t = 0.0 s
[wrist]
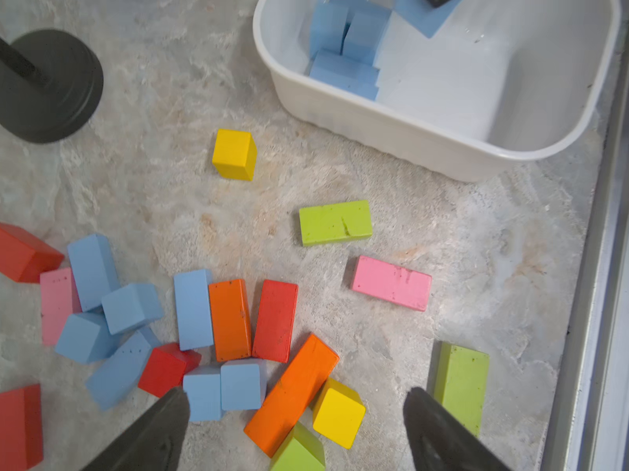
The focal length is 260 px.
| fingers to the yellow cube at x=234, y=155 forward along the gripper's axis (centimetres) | 16 |
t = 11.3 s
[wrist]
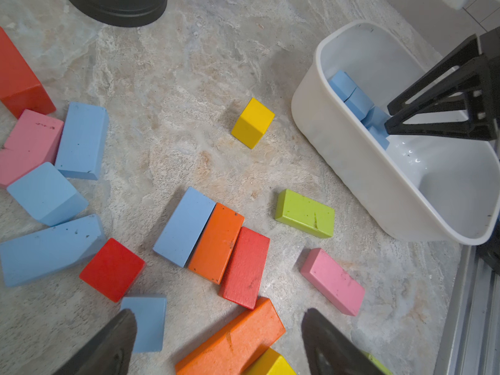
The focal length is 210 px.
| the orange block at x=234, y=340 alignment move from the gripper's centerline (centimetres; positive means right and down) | 1, 7 |
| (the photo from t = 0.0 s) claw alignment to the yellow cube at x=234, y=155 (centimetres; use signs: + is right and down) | -5, -5 |
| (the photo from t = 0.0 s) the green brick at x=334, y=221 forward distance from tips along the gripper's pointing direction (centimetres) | 14 |
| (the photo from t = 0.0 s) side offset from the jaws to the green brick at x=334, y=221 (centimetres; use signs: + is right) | 3 |
